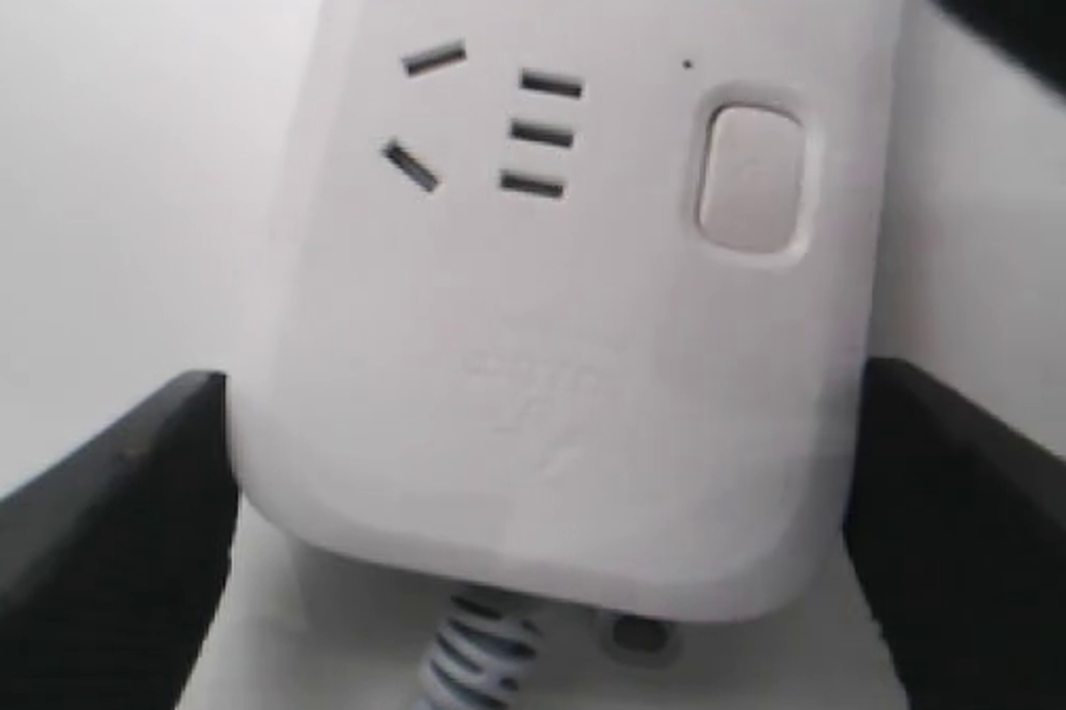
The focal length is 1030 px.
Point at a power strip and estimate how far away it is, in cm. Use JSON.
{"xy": [557, 348], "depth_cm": 10.6}
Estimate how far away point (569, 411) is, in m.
0.105
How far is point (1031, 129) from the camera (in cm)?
15.6
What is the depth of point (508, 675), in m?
0.116
